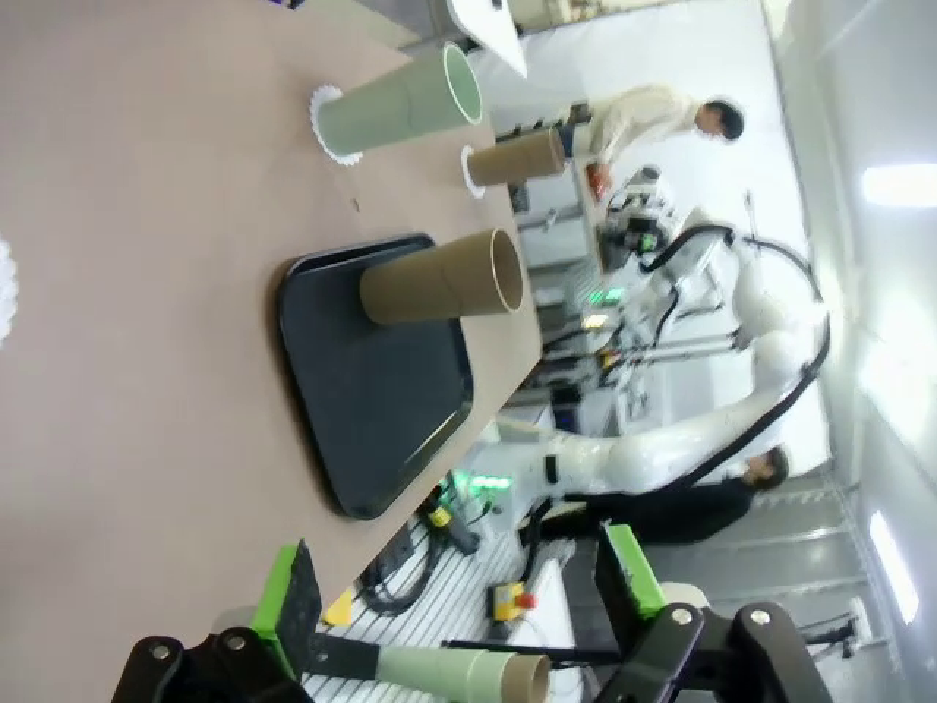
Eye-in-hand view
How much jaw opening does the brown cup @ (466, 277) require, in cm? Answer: 7.1 centimetres.
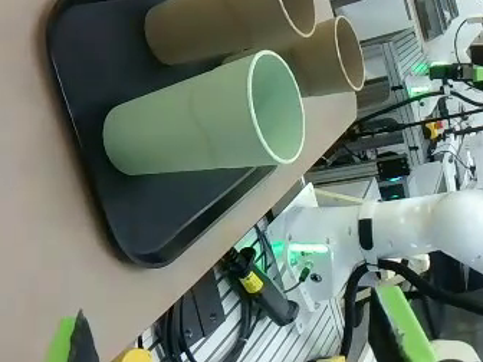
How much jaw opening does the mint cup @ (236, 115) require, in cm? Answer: 7.1 centimetres.
